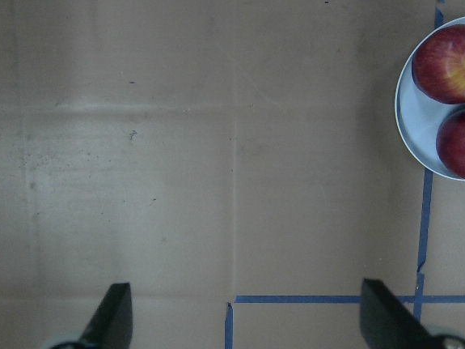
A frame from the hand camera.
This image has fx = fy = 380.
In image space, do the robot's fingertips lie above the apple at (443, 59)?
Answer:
no
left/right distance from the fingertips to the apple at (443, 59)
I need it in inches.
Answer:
right by 8.0 inches
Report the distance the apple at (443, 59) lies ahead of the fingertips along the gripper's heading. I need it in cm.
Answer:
~21.4 centimetres
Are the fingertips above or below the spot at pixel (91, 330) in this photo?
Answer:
above
